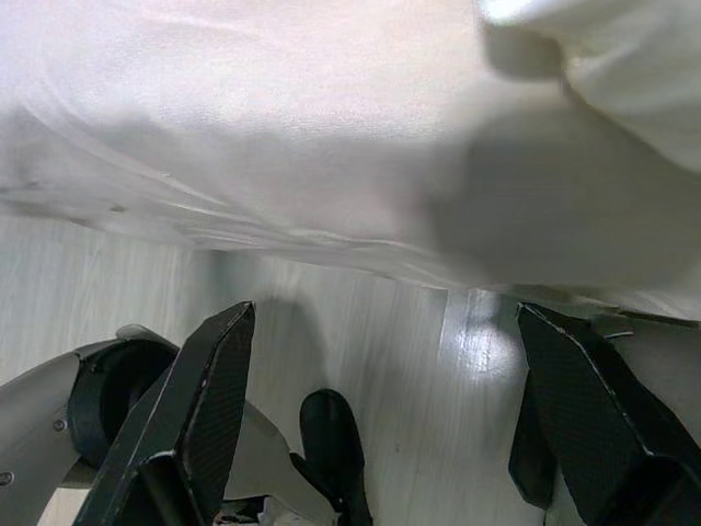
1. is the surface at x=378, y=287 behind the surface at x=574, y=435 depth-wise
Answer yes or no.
yes
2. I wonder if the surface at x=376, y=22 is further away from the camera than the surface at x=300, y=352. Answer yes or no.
no
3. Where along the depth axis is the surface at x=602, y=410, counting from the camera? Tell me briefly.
Looks like 0.076 metres.
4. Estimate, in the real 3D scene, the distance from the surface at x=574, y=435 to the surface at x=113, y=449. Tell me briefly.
~0.082 metres
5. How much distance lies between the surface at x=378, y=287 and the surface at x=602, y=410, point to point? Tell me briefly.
About 0.498 metres apart.
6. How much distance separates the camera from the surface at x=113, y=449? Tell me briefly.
Somewhere near 0.066 metres.
